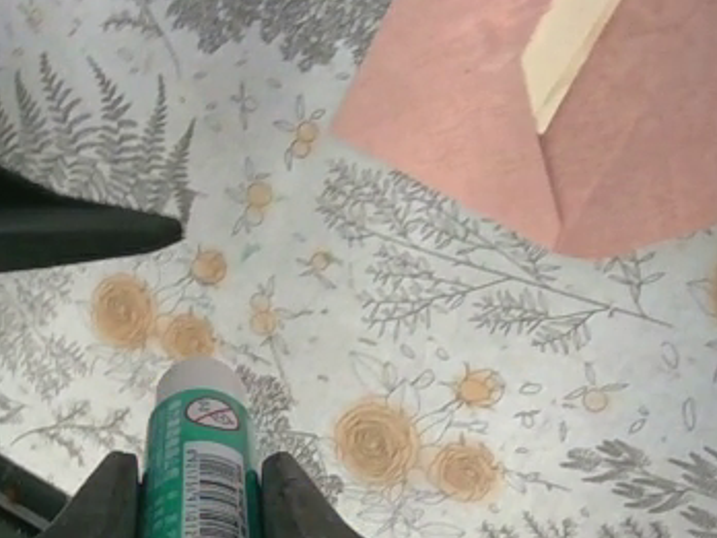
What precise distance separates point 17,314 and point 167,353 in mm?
99

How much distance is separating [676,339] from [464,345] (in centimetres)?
8.3

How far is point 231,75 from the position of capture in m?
0.423

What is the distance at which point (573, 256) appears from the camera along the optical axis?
1.256 ft

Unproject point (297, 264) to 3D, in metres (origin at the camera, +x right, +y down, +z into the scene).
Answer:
(-0.030, -0.002, 0.421)

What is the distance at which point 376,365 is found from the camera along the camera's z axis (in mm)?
413

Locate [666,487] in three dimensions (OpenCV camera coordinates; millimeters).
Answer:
(123, 89, 379)

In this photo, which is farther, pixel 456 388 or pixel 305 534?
pixel 456 388

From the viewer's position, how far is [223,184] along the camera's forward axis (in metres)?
0.429

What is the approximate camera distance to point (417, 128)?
39.5 cm

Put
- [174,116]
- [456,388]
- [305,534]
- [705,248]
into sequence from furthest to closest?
1. [174,116]
2. [456,388]
3. [705,248]
4. [305,534]

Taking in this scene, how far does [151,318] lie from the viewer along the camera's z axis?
0.449m

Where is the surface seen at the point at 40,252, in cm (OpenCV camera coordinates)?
(-5.4, -0.3, 14.5)

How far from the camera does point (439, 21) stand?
389 millimetres

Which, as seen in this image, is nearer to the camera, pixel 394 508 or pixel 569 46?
pixel 569 46

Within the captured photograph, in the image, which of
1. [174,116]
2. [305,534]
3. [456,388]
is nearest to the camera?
[305,534]

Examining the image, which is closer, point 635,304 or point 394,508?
point 635,304

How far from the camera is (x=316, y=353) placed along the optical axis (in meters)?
0.422

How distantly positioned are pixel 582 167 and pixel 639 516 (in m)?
0.145

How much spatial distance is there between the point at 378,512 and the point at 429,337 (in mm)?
88

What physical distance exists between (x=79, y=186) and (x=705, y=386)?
305 millimetres

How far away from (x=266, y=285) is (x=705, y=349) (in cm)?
18.8

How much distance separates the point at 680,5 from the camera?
1.188 feet
